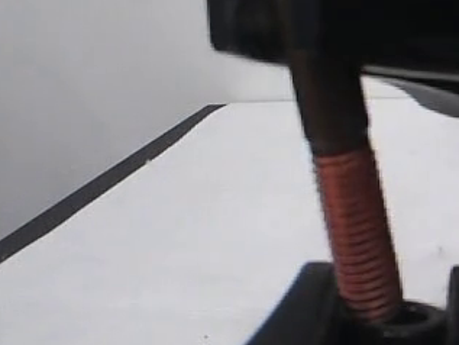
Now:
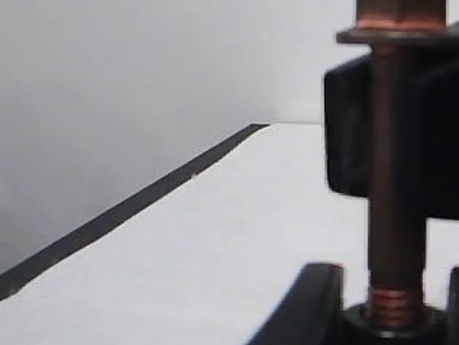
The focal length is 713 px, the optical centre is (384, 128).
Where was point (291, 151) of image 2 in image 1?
[248, 129]
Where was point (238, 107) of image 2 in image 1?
[192, 88]
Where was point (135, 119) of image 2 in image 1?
[87, 105]
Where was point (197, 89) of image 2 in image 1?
[148, 71]
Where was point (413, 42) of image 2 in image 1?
moved
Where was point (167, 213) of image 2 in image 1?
[121, 201]
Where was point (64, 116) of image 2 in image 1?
[13, 106]
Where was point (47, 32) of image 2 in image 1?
out of view
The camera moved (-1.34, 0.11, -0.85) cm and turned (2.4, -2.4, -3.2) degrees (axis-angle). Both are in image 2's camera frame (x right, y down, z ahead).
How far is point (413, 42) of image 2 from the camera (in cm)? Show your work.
Match in image 1: it moved, so can't triangulate
Depth ≈ 10.3 cm
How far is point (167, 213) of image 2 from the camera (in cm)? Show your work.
Match in image 1: (121, 201)
Lens distortion: small
Without the rotation = (121, 201) rotated by (-2.4, 2.4, 3.2) degrees = (149, 216)
Shift in x = 149 − 167 = -18 px
Pixels from centre = 149 − 384 = -235 px
Depth = (focal length × move right − pixels from centre × move ahead) ÷ shift = (713 × (-1.34) − (-235) × (-0.85)) ÷ (-18) = (-955.42 − 199.75) ÷ (-18) = -1155.17 ÷ (-18) = 64.2 cm
